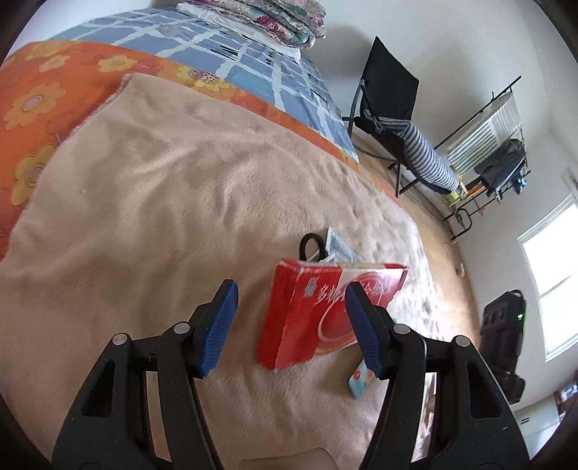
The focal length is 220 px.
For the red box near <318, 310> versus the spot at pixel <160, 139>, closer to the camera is the red box near <318, 310>.
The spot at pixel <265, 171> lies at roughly 0.232 meters from the camera.
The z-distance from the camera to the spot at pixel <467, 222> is 2.157 meters.
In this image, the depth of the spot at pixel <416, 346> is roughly 0.062 meters.
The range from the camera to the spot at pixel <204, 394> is 0.101 meters.
